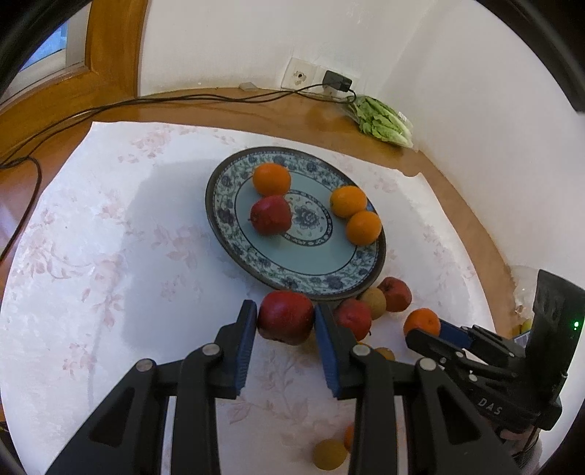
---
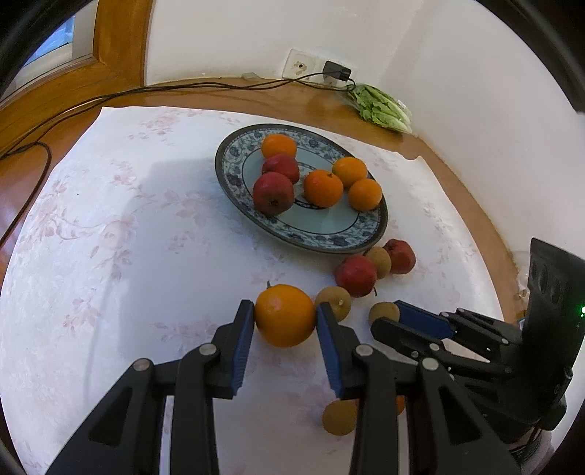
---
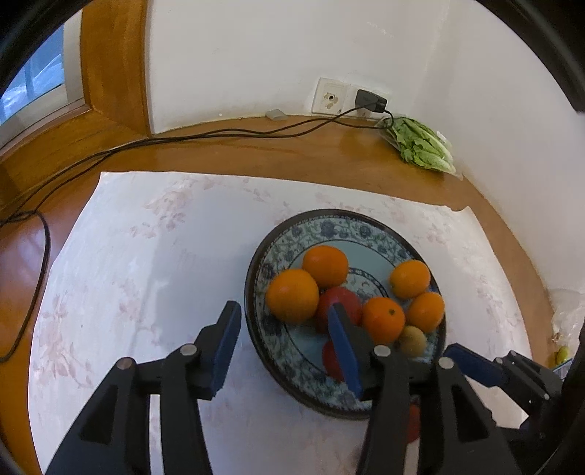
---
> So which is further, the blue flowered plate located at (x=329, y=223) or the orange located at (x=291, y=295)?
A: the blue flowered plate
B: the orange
A
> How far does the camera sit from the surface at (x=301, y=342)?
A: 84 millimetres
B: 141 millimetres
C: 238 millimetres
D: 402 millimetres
B
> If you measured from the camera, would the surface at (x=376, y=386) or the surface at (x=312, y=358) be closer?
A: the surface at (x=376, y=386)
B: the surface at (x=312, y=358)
A
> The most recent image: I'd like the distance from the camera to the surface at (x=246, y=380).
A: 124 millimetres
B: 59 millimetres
A
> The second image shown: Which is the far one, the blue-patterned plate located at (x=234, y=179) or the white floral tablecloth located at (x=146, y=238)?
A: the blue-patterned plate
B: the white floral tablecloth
A
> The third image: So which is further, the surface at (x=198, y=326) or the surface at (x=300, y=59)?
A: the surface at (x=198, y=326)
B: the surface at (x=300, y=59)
B
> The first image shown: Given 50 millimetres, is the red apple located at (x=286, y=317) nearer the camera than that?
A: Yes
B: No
B
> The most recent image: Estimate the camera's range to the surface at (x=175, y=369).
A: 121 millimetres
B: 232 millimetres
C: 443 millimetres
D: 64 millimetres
D
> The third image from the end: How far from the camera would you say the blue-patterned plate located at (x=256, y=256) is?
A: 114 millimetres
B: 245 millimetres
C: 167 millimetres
C
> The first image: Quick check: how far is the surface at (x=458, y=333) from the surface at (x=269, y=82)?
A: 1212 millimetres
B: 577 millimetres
B
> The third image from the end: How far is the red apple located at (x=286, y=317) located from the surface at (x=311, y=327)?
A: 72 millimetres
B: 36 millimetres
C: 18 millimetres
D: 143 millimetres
C
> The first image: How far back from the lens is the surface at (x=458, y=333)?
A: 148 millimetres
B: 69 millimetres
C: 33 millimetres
A
